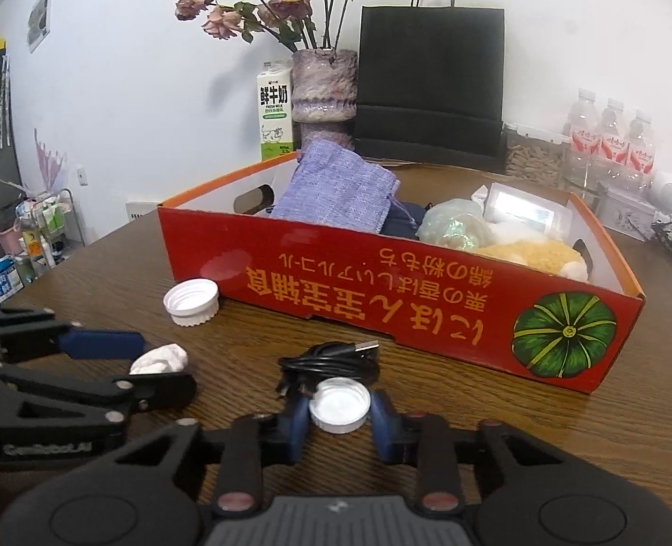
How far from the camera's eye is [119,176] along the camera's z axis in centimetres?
114.6

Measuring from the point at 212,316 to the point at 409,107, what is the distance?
0.49 m

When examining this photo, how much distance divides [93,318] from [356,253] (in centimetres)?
22.9

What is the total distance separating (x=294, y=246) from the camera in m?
0.20

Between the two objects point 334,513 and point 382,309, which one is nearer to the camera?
point 334,513

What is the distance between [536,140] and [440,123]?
16.3cm

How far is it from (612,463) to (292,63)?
74.4cm

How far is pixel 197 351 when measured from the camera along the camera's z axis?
0.685 ft

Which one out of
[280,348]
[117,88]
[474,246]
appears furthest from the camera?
[117,88]

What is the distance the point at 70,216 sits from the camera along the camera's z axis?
139.2cm

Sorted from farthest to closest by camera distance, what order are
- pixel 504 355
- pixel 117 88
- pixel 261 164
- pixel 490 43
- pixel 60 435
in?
pixel 117 88
pixel 490 43
pixel 261 164
pixel 504 355
pixel 60 435

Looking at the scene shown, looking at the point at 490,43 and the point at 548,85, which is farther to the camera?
the point at 548,85

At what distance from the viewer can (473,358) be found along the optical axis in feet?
0.62

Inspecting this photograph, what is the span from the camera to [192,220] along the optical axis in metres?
0.23

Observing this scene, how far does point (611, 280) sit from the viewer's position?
6.60 inches

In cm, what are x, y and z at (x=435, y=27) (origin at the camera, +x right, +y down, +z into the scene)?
(16.1, -41.7, 45.9)

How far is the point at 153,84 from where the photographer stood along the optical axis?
882mm

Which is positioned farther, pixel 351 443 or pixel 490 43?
pixel 490 43

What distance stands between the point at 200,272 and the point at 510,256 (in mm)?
219

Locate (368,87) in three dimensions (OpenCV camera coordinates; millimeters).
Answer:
(55, -333, 560)

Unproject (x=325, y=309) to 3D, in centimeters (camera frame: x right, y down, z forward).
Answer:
(-0.7, 2.3, 21.8)

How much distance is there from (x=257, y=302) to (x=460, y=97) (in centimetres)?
47.6

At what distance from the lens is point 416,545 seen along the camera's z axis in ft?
0.13
